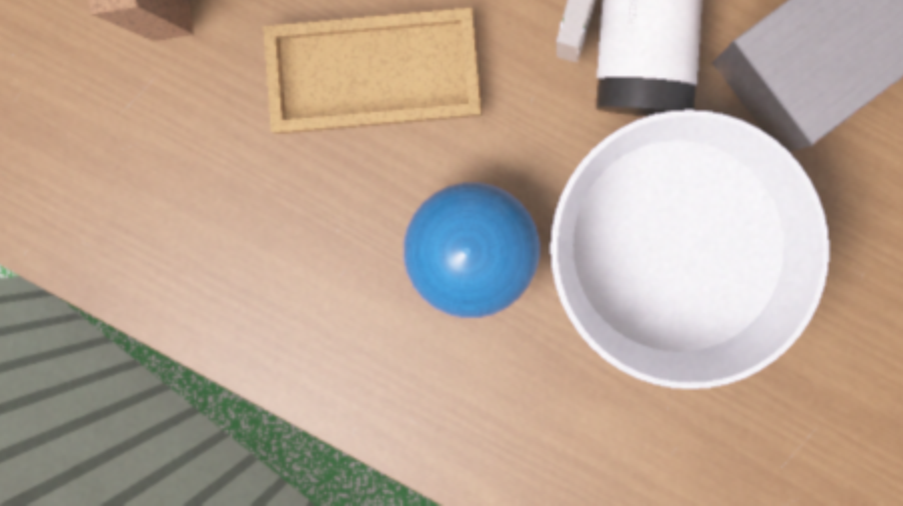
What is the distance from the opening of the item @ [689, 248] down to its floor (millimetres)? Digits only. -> 61
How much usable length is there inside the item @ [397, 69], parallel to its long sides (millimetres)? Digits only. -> 95
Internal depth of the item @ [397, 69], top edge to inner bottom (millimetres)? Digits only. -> 11
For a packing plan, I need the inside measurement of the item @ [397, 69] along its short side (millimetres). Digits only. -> 43
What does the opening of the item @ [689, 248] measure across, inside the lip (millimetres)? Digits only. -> 124
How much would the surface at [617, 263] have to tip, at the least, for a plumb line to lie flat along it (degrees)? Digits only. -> 90
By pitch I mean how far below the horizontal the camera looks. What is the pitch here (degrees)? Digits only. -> 85
